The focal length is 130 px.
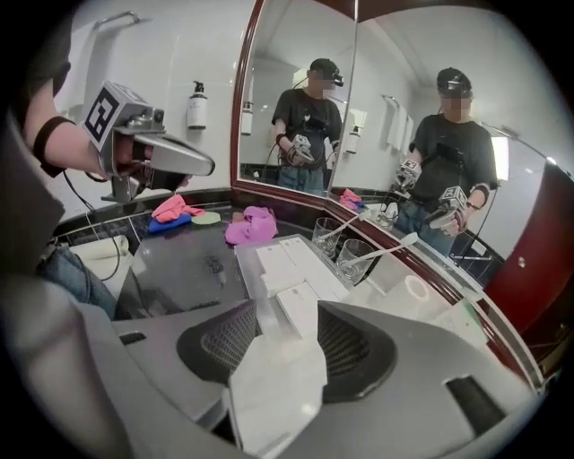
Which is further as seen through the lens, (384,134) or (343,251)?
(384,134)

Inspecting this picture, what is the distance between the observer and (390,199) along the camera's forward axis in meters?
1.314

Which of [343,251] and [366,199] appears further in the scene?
[366,199]

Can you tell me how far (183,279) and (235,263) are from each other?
130 mm

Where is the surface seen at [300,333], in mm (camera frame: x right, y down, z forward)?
(17, 152, 173)

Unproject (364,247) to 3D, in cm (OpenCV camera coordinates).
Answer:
(18.3, 3.8, 30.2)

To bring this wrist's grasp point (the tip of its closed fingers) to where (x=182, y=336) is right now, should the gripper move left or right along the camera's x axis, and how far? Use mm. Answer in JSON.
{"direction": "left", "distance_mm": 47}

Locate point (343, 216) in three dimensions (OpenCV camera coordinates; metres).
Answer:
(0.155, -0.045, 0.369)

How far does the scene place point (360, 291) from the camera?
0.959 feet

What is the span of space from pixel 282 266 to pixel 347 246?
0.541 ft

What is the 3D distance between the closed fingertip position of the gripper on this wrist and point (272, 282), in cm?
12.3

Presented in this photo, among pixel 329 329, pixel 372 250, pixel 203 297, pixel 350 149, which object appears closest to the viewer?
pixel 329 329

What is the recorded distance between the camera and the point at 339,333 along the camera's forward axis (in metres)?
0.078

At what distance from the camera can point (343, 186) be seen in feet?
2.872

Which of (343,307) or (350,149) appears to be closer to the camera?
(343,307)

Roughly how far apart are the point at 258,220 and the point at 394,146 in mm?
1232

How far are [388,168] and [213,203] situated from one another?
56.80 inches

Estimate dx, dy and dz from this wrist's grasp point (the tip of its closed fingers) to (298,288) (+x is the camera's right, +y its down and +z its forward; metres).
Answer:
(0.024, 0.052, 0.134)

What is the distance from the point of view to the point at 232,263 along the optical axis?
1.052ft

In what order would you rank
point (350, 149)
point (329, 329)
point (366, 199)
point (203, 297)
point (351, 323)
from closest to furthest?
1. point (351, 323)
2. point (329, 329)
3. point (203, 297)
4. point (350, 149)
5. point (366, 199)

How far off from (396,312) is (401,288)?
0.051 metres

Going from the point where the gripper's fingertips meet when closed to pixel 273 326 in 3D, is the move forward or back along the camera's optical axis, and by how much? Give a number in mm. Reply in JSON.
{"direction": "forward", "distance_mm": 69}

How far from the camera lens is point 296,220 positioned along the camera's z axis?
1.656 ft

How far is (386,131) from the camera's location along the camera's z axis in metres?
0.772

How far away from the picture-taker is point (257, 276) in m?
0.246

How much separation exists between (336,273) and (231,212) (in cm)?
47.1

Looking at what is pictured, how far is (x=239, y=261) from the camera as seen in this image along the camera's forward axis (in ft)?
0.881
